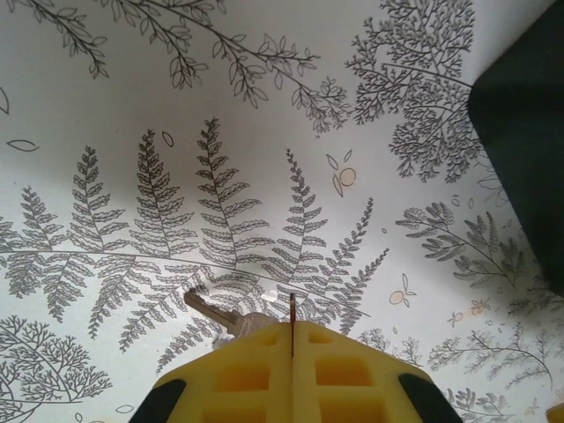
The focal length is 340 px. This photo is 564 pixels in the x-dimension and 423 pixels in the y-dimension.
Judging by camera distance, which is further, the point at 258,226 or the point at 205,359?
the point at 258,226

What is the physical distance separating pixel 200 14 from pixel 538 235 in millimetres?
189

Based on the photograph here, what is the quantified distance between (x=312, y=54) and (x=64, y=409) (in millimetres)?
159

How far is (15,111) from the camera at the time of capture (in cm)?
9.2

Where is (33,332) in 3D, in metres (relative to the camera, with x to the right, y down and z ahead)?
(-0.086, 0.041, 0.115)

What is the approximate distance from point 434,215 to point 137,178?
12.8 cm

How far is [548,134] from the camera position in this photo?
0.120 m

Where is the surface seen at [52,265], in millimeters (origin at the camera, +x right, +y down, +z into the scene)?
(-75, 17, 110)

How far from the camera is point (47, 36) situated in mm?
89

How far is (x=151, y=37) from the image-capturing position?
97 millimetres

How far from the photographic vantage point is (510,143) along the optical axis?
0.139m

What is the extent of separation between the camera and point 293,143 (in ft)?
0.403

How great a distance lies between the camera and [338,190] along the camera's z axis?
137 mm

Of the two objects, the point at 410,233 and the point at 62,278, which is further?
the point at 410,233

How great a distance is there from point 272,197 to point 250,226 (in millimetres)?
13

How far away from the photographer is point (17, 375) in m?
0.119

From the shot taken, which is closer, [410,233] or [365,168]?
[365,168]

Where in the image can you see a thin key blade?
(293, 307)
